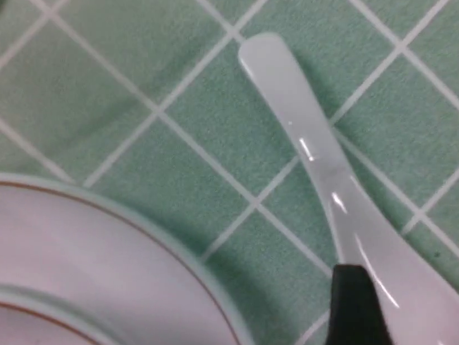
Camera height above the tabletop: 179 mm
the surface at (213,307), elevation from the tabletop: 17 mm
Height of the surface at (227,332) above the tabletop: 16 mm
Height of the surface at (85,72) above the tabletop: 0 mm
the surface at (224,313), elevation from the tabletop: 18 mm
